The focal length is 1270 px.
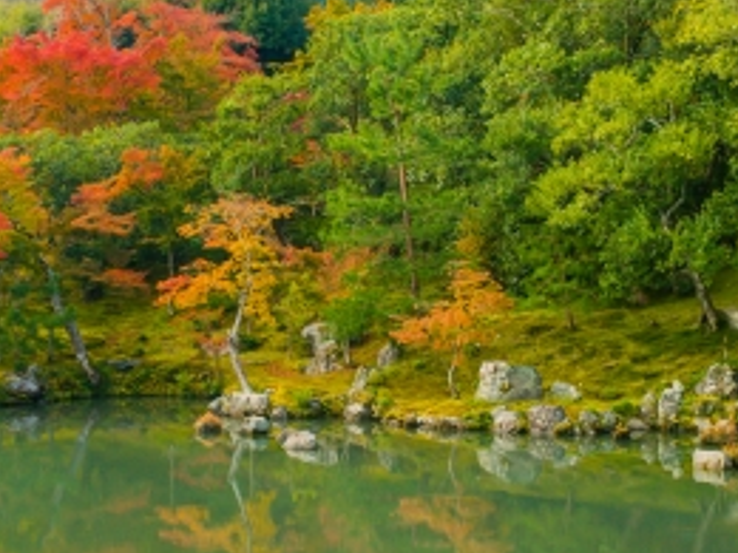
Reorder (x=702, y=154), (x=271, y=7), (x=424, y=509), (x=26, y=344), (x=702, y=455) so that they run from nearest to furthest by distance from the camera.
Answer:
(x=424, y=509) → (x=702, y=455) → (x=702, y=154) → (x=26, y=344) → (x=271, y=7)

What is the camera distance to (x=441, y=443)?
22.4m

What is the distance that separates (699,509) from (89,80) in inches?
818

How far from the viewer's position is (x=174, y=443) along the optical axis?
21.9 meters

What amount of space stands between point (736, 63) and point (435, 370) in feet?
26.2

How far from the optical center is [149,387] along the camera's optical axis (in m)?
28.5

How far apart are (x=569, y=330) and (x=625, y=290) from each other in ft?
7.31

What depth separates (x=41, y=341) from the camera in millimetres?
28311

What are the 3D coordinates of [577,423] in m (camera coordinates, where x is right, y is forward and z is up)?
(3.58, 22.94, -2.60)

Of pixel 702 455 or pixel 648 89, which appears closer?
pixel 702 455

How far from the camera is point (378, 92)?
86.8 ft

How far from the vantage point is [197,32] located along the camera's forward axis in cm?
3663

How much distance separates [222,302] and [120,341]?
292cm

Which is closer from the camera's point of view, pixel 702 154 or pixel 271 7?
pixel 702 154

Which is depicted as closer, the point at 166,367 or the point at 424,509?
the point at 424,509

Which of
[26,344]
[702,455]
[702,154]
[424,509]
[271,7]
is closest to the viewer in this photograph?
[424,509]

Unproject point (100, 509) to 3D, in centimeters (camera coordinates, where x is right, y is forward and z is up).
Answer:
(-351, 1627, -306)

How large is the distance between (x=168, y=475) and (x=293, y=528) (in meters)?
4.34

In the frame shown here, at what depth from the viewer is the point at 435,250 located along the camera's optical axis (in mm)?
27491

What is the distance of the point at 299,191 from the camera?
3056cm

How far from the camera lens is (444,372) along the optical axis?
86.6ft

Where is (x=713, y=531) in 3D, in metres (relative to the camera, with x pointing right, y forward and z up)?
(3.86, 15.10, -2.93)

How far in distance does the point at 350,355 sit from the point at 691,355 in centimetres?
708
